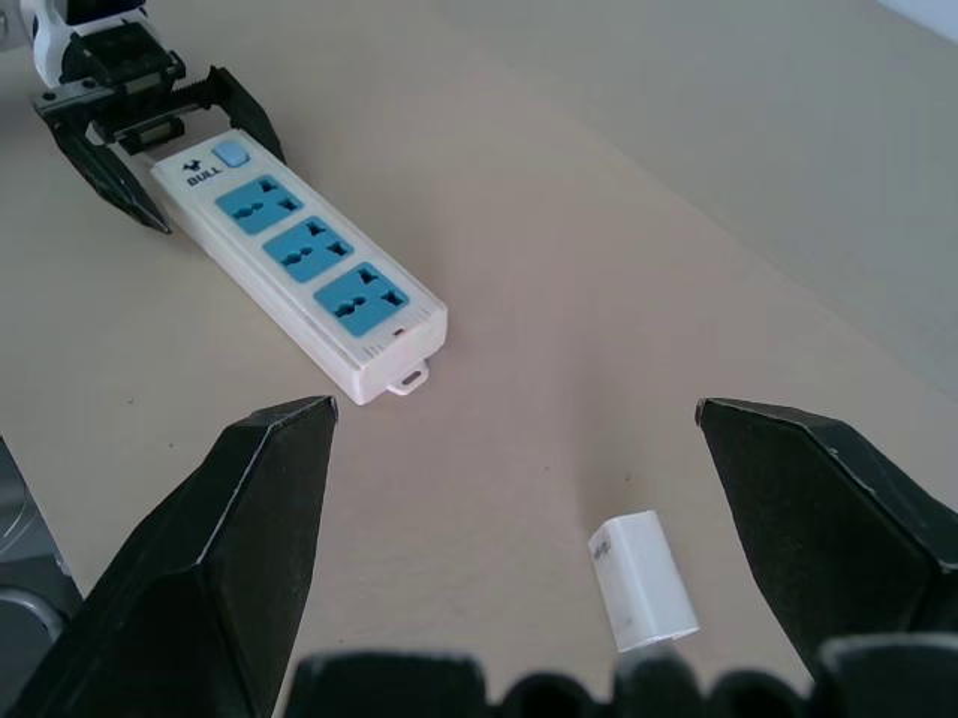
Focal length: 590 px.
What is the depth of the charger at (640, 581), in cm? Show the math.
Physical size ≈ 4.3 cm
Edge pixels: (622, 517), (659, 643)
Size in the image = √((659 − 622)² + (643 − 517)²) = 131 px
Distance = focal length × physical size / size in the image = 590 × 4.3 / 131 = 19.4 cm
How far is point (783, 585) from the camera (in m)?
0.08
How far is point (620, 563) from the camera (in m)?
0.22
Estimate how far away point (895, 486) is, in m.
0.07
